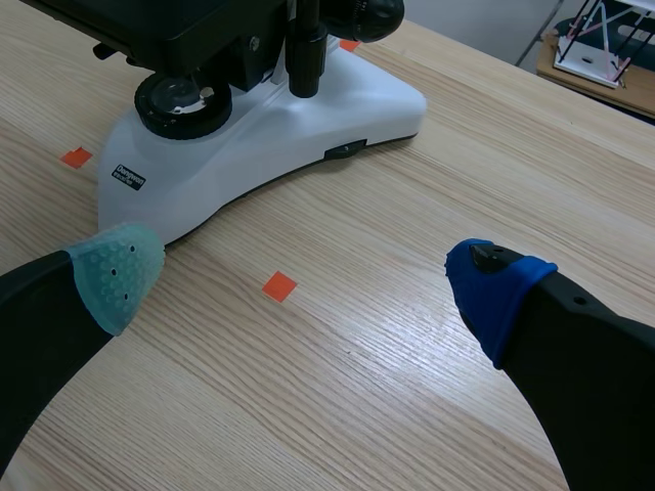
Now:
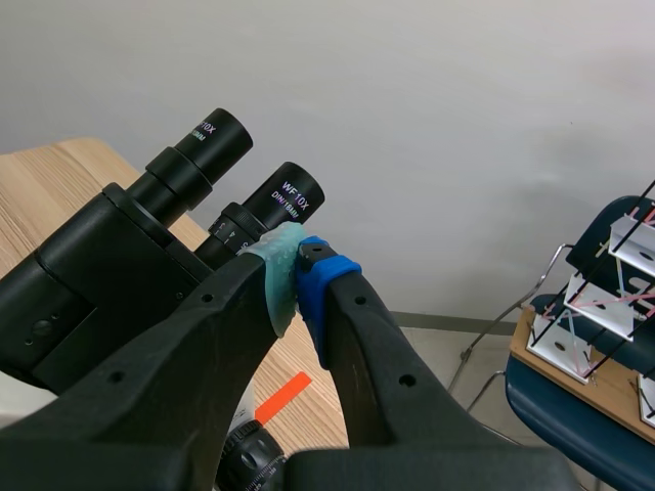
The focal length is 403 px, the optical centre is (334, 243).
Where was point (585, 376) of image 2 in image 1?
[615, 80]
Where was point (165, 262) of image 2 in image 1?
moved
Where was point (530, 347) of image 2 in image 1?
[558, 63]
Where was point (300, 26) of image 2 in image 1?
out of view
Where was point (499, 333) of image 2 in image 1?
hidden
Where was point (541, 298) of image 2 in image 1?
[563, 22]
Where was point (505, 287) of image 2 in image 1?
[517, 35]
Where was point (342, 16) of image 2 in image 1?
out of view
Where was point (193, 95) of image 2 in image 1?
out of view
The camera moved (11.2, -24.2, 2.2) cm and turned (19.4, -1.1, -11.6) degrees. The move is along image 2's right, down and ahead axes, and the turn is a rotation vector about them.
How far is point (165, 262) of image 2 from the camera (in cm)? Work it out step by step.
Same point in image 1: it moved, so can't triangulate
Depth ≈ 16.2 cm
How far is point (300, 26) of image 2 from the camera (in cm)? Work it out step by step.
Same point in image 1: out of view, so can't triangulate
Depth ≈ 84.9 cm
